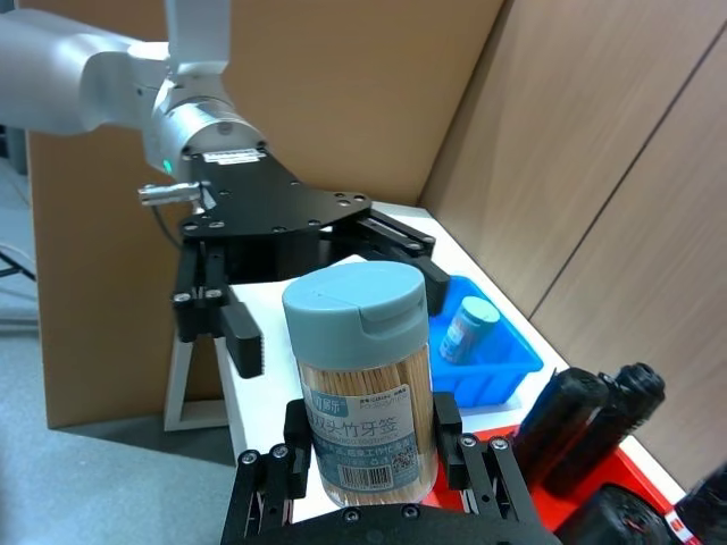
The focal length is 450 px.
1. What depth would a depth sensor at the camera report for the tub at (358, 387)? Measure in inches.
Along the camera's viewing axis, the tub at (358, 387) is 5.0 inches out.
2. Ranking the surface at (224, 148) and the surface at (303, 135) by distance from the camera, which comes out farther?
Given the surface at (224, 148) and the surface at (303, 135), the farther one from the lens is the surface at (303, 135).
3. Find the depth of the surface at (601, 351). Measure in inches.
From where the picture was taken, the surface at (601, 351) is about 24.6 inches away.
4. Taking the surface at (656, 501) as the reference, how far behind it is the surface at (581, 83) in depth? Measure in inches.
The distance from the camera to the surface at (581, 83) exceeds that to the surface at (656, 501) by 10.7 inches.
5. how far is the surface at (224, 148) from the tub at (358, 387) in real life
Measure in inches.
From the tub at (358, 387) to the surface at (224, 148) it is 6.9 inches.
6. What's the distance from my viewpoint to the surface at (527, 307)? Measure in inches.
The distance between the lens and the surface at (527, 307) is 29.2 inches.
